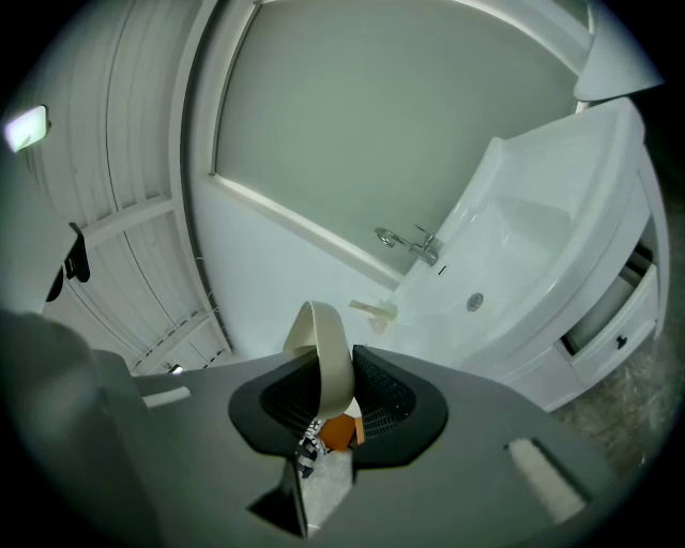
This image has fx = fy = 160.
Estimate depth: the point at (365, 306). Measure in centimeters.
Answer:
69.7 cm.
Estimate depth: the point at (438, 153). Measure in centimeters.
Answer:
54.1 cm.
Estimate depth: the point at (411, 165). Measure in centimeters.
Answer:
61.1 cm.
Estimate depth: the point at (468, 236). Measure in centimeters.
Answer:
44.6 cm.
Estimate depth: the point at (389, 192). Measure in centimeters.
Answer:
70.7 cm.
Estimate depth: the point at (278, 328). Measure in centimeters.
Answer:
149.5 cm.
